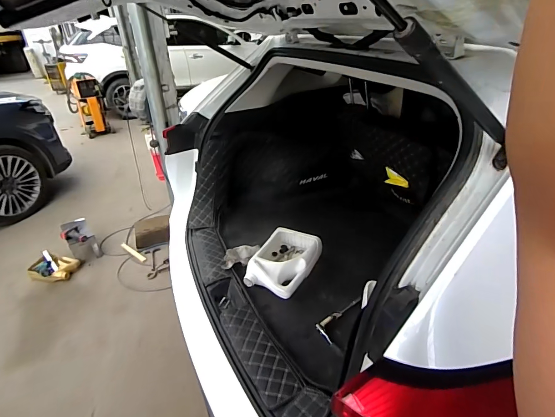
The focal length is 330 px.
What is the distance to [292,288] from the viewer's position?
1164 millimetres

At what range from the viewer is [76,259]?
7.968 ft

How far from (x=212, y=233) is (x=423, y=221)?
1.092 m

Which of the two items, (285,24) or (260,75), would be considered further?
(260,75)

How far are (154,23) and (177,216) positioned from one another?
54.01 inches

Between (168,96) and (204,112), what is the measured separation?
111.5cm

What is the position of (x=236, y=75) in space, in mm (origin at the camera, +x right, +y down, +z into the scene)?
(-174, -566, 1421)

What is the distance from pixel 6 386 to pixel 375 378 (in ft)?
6.938

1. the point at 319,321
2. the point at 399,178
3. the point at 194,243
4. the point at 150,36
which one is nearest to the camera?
the point at 319,321

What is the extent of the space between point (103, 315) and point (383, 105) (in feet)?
6.455

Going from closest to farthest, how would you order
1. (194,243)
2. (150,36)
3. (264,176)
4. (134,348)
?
(194,243)
(264,176)
(134,348)
(150,36)

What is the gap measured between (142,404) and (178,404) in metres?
0.180

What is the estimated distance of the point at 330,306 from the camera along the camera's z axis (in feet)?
3.653

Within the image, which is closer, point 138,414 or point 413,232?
point 413,232

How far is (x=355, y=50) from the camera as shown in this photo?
911 millimetres

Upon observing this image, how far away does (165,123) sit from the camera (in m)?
2.409

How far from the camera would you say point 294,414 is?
2.612ft

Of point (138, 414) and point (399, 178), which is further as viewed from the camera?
point (138, 414)

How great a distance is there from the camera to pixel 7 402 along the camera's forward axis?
1660 millimetres

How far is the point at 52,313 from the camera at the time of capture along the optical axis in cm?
203.9

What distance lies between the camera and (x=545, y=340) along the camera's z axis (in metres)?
0.179

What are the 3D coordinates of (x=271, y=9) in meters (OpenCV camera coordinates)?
(-0.018, -0.614, 1.030)

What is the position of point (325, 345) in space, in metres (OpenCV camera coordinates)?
(0.140, 0.403, 0.981)
